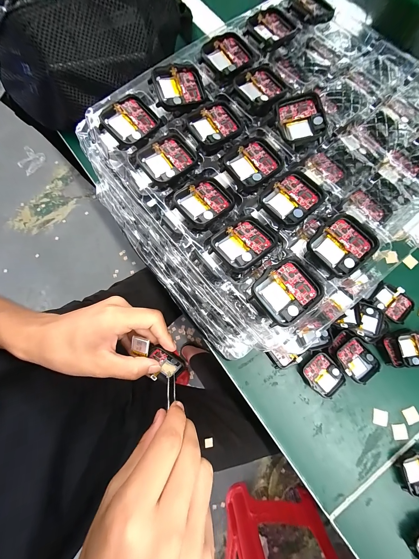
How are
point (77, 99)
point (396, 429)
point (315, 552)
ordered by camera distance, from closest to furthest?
point (396, 429)
point (77, 99)
point (315, 552)

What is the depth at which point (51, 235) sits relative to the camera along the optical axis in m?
1.040

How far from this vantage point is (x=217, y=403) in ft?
1.562

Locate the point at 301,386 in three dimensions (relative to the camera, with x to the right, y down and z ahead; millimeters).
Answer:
(109, 126, 251)

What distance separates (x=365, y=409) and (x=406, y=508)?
0.103 meters

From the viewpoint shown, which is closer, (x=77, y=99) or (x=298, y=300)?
(x=298, y=300)

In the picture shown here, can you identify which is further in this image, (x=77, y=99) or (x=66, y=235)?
(x=66, y=235)

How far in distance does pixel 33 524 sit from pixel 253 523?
0.846 m

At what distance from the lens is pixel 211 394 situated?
502 millimetres

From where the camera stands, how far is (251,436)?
43.3 cm

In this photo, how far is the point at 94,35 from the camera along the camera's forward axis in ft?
0.856

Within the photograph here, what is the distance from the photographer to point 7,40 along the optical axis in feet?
0.832

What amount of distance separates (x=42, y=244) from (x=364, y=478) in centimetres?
132.3

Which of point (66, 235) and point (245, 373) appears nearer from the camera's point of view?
point (245, 373)

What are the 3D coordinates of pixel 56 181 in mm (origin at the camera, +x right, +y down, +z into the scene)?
(-771, -492, 1072)

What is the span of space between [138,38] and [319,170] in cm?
30.1

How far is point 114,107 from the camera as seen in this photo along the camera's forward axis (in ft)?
0.601

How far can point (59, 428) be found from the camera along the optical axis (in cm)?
24.0

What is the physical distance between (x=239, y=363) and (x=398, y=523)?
0.747ft

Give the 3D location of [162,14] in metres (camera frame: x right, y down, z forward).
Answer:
(-0.061, -0.346, 0.278)

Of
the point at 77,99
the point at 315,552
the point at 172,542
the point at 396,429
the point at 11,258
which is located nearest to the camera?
the point at 172,542

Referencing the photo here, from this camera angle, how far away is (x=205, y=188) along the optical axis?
6.97 inches

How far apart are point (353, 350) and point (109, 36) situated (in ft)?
1.585
